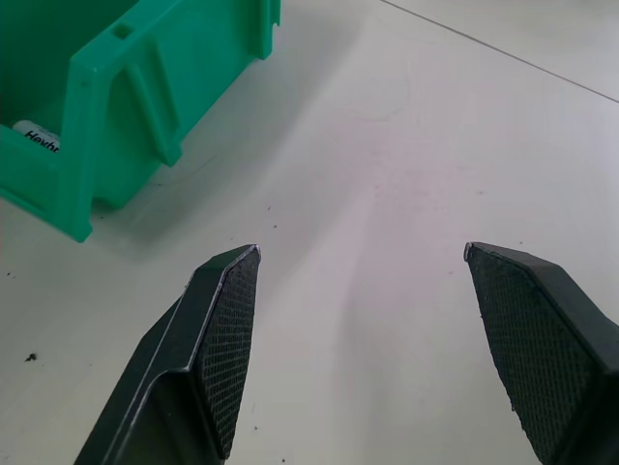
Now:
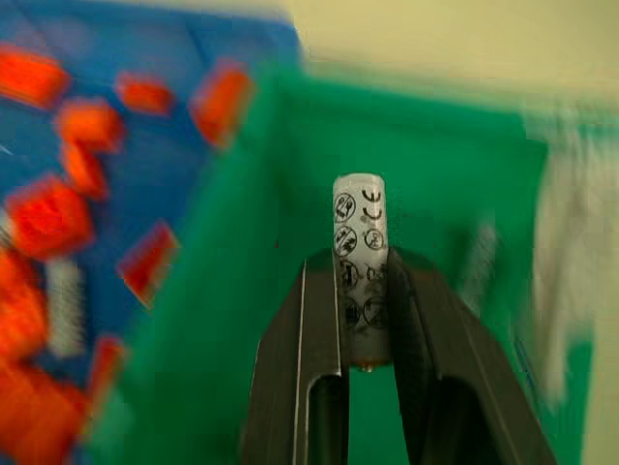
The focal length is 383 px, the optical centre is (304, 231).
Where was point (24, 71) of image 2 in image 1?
out of view
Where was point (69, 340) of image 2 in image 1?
out of view
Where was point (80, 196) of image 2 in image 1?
out of view
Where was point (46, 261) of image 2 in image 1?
out of view
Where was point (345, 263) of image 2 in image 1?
on the gripper
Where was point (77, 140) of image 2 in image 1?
out of view
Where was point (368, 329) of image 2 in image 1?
moved
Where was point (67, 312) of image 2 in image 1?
out of view
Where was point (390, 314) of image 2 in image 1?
on the gripper
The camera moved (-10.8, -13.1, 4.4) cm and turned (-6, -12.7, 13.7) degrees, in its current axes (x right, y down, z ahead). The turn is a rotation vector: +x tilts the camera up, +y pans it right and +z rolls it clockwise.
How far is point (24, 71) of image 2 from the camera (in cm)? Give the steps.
In image 1: out of view, so can't triangulate
Depth: about 25.6 cm
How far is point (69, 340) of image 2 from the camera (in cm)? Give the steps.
In image 1: out of view, so can't triangulate
Depth: about 18.5 cm
